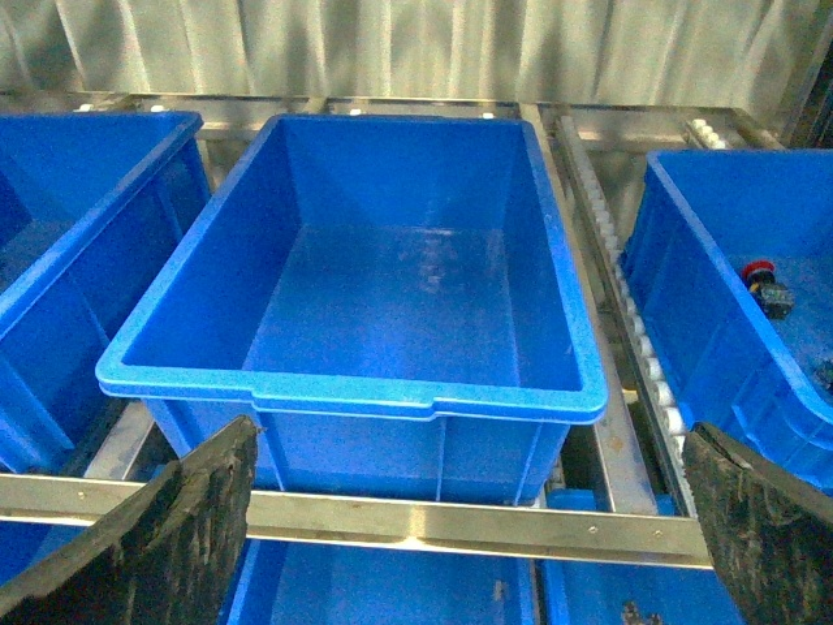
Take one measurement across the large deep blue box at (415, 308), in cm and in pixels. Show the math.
True size ≈ 35.4 cm
Edges: (143, 298), (585, 315)
Apparent size = √((585 − 143)² + (315 − 298)²) = 442 px
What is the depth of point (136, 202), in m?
0.586
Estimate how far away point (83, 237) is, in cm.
48.6
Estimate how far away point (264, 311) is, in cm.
64.5
